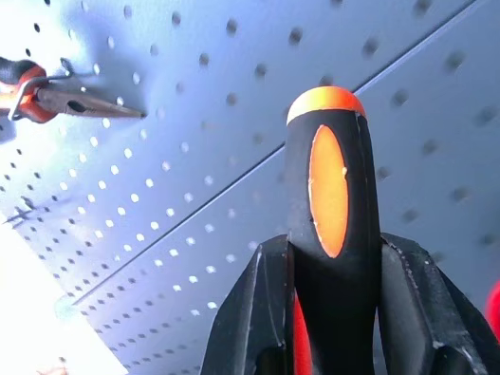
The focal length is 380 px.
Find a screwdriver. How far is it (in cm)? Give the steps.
Position in the image: (328, 232)
Opposite edges: (294, 255), (380, 250)
Apparent size = √((380 - 294)² + (255 - 250)²) = 86 px
Real size ≈ 2.0 cm
Depth = focal length · real size / apparent size = 380 · 2.0 / 86 = 8.8 cm
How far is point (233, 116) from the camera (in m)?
0.20
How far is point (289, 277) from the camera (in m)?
0.08
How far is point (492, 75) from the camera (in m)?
0.14
